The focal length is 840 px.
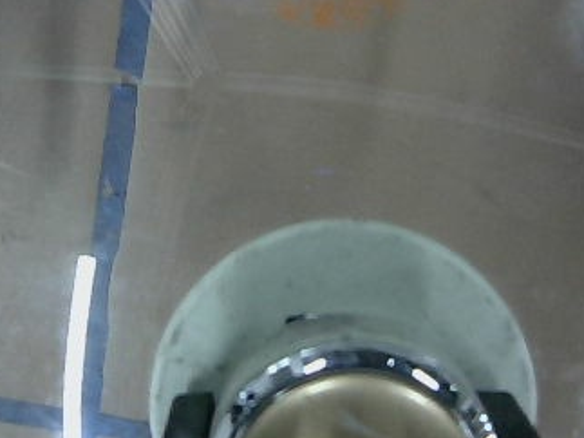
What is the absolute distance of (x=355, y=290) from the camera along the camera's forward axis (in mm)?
156

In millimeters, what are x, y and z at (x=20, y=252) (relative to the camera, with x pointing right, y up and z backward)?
(-95, -12, -297)

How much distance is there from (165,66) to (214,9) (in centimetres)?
2.6

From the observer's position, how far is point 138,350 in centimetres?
31.6

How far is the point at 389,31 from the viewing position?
277mm

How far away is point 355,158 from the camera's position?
0.295 metres

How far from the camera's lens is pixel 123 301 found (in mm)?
311

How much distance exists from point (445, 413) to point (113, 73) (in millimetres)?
192

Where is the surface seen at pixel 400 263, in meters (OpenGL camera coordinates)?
(0.020, -0.008, -0.159)

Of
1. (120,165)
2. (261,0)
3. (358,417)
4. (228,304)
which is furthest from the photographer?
(120,165)

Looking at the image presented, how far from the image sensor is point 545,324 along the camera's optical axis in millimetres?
299

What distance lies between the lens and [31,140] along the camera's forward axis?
28.4cm

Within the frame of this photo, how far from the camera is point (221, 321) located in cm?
15.8

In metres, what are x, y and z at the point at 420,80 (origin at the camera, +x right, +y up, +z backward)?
(0.044, 0.047, -0.285)

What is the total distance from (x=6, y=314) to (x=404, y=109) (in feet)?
0.516

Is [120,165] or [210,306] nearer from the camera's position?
[210,306]

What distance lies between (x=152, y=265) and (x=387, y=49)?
11.4cm

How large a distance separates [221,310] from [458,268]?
45mm

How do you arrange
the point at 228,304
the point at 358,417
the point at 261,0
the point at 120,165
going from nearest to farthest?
the point at 358,417
the point at 228,304
the point at 261,0
the point at 120,165

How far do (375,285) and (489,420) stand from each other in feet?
0.100

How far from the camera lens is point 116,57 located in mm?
282

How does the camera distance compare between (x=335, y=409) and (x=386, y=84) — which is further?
(x=386, y=84)

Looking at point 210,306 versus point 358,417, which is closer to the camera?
point 358,417
